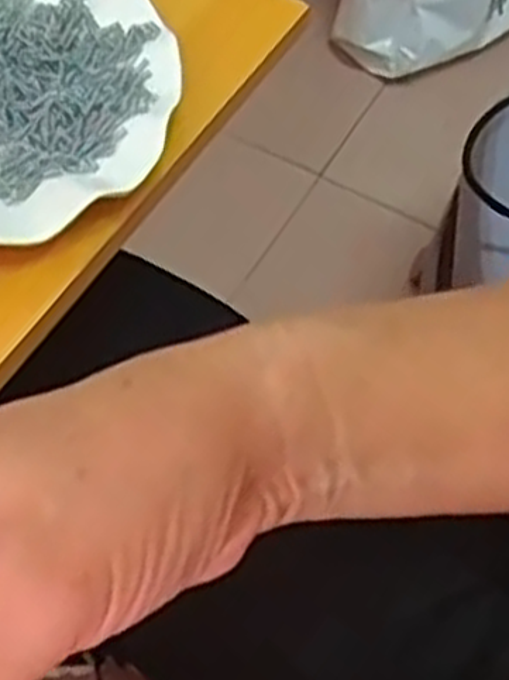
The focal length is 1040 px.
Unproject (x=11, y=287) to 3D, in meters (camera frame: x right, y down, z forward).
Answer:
(-0.100, -0.022, 0.426)

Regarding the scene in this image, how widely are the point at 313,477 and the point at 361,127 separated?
0.849 m

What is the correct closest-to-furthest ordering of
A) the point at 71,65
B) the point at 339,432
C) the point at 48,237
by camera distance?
the point at 339,432, the point at 48,237, the point at 71,65

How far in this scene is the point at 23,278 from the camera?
0.426m

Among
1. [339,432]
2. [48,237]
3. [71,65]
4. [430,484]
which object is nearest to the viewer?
[339,432]

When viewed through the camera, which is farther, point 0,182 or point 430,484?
point 0,182

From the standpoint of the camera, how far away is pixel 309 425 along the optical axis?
0.813 ft

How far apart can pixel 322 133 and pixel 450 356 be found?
80.6cm

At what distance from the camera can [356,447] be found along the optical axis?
261 millimetres

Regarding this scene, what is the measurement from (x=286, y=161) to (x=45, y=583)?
0.867m

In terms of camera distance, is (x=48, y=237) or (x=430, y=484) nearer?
(x=430, y=484)

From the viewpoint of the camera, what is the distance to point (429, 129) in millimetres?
1078

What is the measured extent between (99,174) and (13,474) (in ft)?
0.768

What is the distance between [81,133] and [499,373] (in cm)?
23.5

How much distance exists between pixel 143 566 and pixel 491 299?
0.128 m

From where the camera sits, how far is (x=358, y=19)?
3.441 ft

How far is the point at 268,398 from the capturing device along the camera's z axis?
9.36 inches

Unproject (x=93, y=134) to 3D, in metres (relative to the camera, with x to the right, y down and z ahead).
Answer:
(-0.069, -0.088, 0.440)

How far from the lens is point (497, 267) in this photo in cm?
67.1

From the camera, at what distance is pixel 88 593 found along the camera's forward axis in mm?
210

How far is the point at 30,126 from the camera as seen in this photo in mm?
445

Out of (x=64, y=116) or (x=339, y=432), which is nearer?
(x=339, y=432)

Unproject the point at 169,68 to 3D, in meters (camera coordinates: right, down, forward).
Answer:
(-0.038, -0.121, 0.453)
